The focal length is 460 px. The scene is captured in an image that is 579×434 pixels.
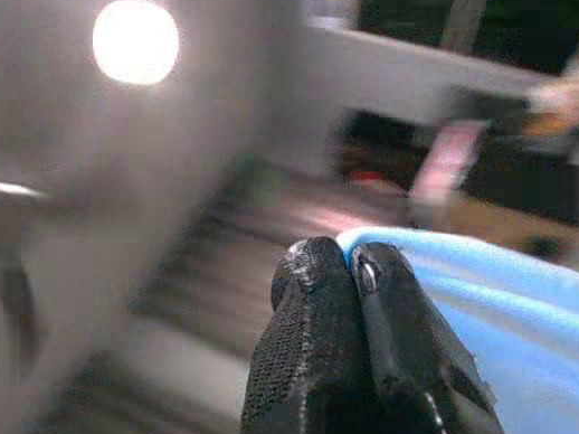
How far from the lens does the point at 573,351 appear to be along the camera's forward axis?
0.093 m

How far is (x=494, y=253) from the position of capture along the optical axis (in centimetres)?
9.9

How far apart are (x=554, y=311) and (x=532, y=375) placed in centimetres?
1.5

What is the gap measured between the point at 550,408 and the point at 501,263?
3.3 cm

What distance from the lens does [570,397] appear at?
94 mm

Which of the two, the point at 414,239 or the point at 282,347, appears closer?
the point at 282,347

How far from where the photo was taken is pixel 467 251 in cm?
10.0

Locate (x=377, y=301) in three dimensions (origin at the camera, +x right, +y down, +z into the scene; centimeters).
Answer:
(1.4, 1.4, 7.1)

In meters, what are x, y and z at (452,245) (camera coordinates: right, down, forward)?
(0.037, 0.007, 0.101)

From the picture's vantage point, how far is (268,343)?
6.8 cm

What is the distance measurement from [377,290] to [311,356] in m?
0.018

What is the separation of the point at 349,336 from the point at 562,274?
0.061 metres

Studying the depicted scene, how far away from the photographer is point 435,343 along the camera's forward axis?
61mm

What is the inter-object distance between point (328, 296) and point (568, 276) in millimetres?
61

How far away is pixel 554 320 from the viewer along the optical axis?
0.093 meters

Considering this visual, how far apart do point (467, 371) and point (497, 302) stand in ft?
0.140

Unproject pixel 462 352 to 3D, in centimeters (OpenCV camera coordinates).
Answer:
(2.5, 1.9, 6.2)

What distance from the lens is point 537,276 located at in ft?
0.317

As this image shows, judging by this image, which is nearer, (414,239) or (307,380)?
(307,380)

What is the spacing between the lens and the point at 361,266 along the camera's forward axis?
3.20 inches
